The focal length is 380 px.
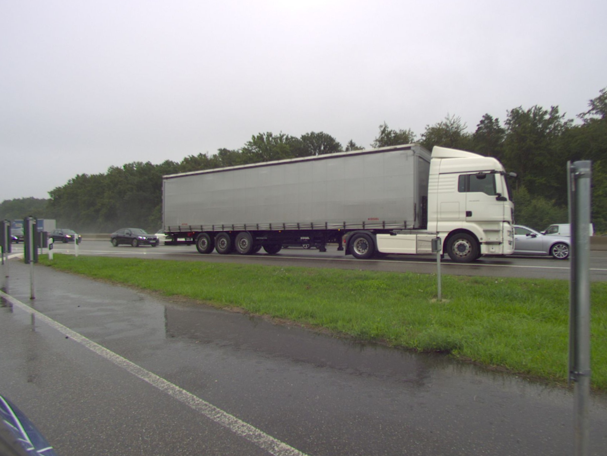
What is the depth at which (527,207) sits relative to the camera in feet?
217

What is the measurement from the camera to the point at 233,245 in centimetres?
1788

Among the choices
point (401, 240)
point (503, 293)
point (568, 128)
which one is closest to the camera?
point (568, 128)

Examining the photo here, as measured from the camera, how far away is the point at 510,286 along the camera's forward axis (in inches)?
293

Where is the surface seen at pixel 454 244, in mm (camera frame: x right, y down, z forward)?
(5114, 528, 12697)

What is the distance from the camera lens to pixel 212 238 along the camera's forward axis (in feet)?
60.7

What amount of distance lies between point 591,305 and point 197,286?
8314 millimetres

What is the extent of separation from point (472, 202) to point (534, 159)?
7714 cm

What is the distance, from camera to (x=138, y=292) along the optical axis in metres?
9.23

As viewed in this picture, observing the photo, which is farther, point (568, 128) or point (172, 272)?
point (172, 272)

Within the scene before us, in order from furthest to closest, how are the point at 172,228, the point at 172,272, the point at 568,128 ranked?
the point at 172,228, the point at 172,272, the point at 568,128

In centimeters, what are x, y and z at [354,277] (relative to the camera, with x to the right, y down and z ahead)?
(127, 119, 932)

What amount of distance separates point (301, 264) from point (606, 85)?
10.8 metres

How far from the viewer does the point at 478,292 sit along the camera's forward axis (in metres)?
7.35

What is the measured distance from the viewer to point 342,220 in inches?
576

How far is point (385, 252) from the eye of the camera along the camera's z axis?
13.7 metres

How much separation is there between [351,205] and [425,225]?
288cm

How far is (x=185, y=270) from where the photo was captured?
12.2 metres

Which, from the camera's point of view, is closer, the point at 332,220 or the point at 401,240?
the point at 401,240

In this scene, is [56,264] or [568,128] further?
[56,264]

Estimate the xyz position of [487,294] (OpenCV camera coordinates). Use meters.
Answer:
(3.55, 1.25, 7.25)

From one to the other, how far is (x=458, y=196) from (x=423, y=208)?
1208mm

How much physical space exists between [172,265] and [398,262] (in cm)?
781
